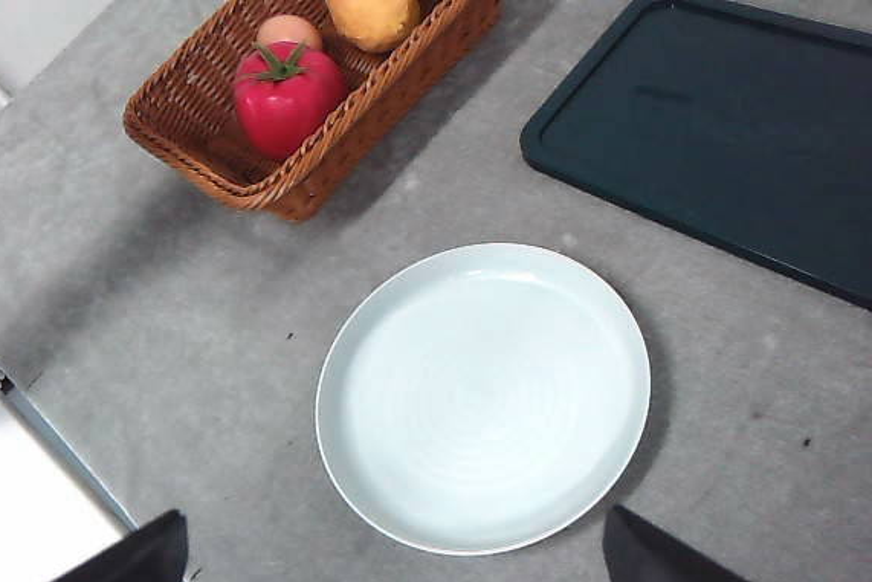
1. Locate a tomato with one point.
(286,95)
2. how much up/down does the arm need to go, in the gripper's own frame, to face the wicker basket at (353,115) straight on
6.1 cm up
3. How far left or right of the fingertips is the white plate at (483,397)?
4.9 cm to the right
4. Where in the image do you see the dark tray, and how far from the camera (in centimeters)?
(727,132), 41.1 cm
